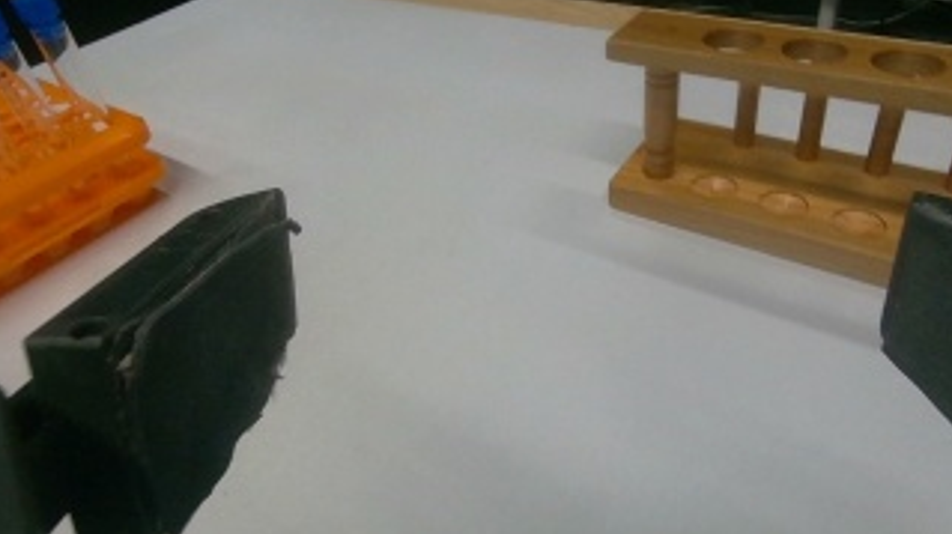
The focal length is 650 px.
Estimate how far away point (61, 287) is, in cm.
30.2
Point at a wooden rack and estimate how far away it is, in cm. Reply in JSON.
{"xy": [804, 201], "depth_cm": 27.4}
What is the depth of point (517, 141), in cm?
36.6
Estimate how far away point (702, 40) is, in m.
0.252
